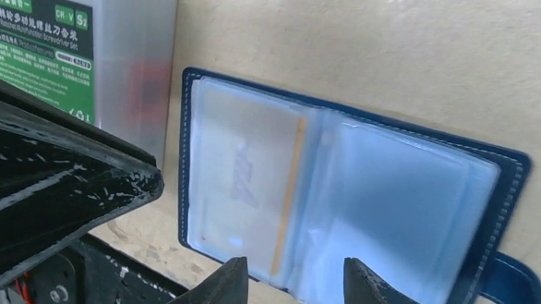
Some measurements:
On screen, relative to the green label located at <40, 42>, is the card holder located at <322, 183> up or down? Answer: down
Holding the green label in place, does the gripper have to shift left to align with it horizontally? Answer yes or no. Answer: yes
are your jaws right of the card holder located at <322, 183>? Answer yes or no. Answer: no
